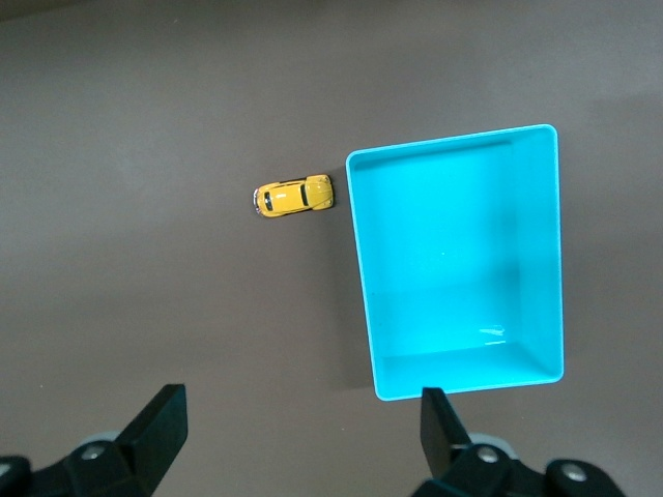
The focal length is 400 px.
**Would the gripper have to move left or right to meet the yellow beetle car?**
Left.

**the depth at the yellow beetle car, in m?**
Approximately 0.540 metres.

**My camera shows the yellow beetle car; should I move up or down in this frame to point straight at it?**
Up.

